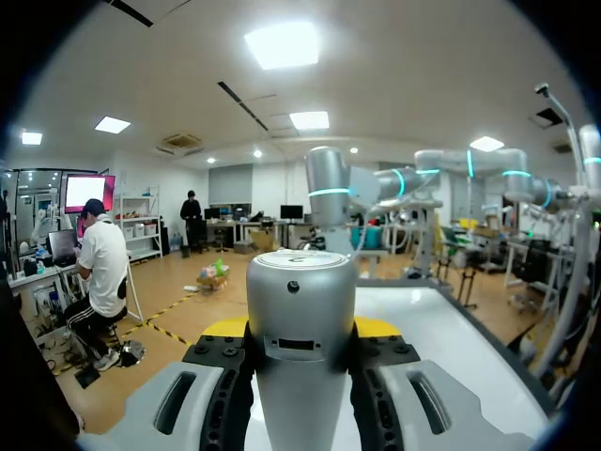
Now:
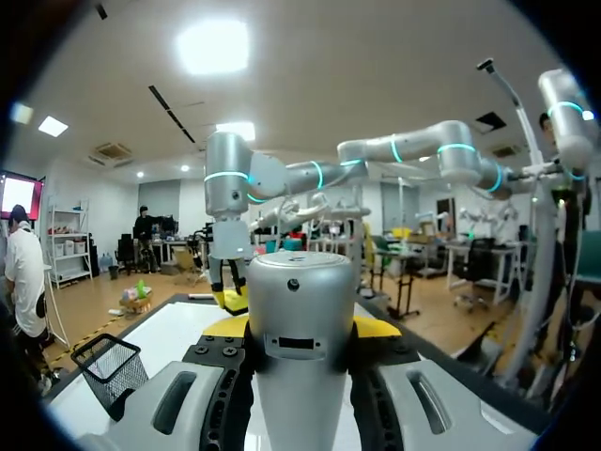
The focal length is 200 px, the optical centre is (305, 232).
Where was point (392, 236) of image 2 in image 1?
[460, 226]
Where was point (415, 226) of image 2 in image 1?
[481, 218]
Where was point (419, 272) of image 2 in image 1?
[481, 266]
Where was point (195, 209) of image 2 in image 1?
[269, 192]
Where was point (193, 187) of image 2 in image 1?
[267, 170]
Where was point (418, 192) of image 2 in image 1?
[485, 184]
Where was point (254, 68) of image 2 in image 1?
[327, 64]
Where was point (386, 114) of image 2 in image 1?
[453, 105]
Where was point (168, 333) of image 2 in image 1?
hidden
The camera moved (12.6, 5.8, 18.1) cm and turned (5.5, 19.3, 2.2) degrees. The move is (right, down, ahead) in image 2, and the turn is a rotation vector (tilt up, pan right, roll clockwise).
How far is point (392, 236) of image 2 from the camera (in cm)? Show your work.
In image 1: (460, 226)
Lens distortion: too large to triangulate
Depth ≈ 464.2 cm
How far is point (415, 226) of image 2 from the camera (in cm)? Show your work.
In image 1: (481, 218)
Lens distortion: too large to triangulate
Depth ≈ 462.9 cm
